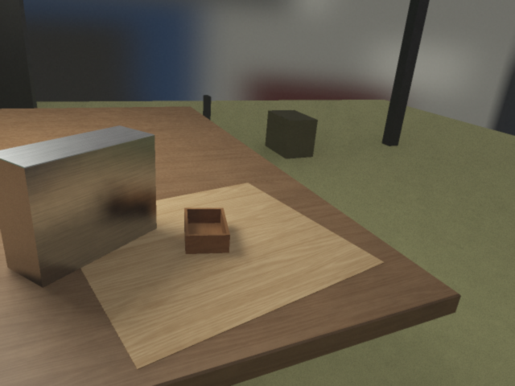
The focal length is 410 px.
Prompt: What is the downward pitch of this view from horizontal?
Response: 23°

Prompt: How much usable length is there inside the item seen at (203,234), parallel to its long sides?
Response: 7.5 cm

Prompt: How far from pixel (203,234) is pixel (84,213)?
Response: 14.3 cm

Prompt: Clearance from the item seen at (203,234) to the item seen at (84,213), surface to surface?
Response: 3.9 cm

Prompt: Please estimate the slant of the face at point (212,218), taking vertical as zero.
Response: 1°

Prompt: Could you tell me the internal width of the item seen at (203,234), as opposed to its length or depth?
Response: 4.9 cm

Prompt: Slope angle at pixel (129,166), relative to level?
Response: 90°

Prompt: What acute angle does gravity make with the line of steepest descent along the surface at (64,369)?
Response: 90°

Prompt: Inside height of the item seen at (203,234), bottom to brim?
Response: 2.3 cm

